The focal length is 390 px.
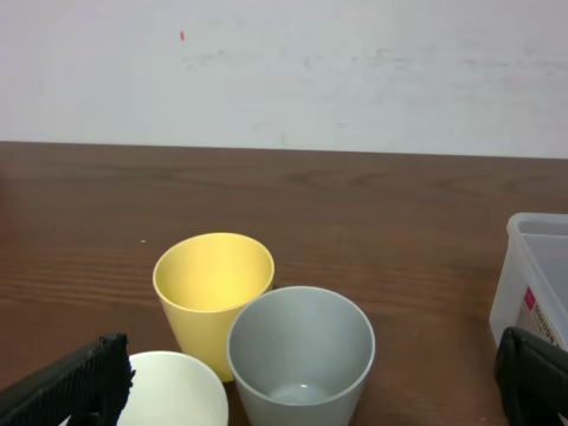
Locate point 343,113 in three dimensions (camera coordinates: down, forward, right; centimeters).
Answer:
(-14.9, 56.9, 9.0)

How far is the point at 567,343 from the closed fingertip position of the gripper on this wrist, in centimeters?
16.9

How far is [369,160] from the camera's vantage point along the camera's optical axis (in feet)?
1.895

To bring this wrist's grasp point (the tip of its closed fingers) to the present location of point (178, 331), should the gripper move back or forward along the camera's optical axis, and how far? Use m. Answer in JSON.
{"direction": "forward", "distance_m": 0.147}

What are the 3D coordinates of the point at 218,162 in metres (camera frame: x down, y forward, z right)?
(-0.074, 0.576, -0.096)

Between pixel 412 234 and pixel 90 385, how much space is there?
385 mm

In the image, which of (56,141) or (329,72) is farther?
(56,141)

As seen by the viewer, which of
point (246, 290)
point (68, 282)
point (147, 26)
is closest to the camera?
point (246, 290)

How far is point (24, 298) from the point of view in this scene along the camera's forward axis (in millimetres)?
350

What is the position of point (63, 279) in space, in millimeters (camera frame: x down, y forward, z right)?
(63, 370, -206)

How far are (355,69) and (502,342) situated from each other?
19.83 inches

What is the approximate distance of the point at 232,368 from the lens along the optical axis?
0.180m

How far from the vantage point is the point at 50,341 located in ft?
1.015

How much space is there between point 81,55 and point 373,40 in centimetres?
41.6

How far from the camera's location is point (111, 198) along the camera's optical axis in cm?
49.7

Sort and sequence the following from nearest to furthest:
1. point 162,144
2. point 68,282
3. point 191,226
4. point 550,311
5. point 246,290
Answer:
1. point 550,311
2. point 246,290
3. point 68,282
4. point 191,226
5. point 162,144

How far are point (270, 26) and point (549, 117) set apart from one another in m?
0.427

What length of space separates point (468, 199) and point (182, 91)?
43.0cm

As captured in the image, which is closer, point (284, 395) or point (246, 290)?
point (284, 395)

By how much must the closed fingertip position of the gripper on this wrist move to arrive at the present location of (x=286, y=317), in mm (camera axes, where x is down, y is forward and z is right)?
(30, 141, -3)

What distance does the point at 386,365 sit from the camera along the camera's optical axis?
283 millimetres

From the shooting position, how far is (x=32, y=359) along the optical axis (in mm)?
296

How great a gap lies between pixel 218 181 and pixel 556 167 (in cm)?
50.2

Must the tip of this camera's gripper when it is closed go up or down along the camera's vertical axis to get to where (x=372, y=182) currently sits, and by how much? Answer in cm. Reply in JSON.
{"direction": "up", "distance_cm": 7.5}

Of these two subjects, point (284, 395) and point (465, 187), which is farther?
point (465, 187)

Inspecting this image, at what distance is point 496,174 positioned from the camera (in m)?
0.537

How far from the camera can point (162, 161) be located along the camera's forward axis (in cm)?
58.3
